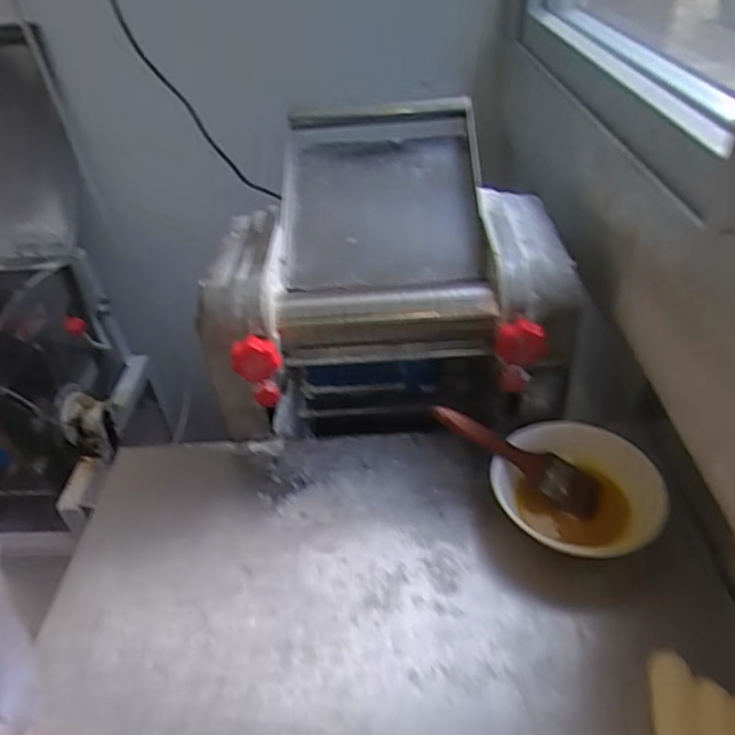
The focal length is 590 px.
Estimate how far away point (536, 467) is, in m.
0.561
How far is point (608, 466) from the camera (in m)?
0.530
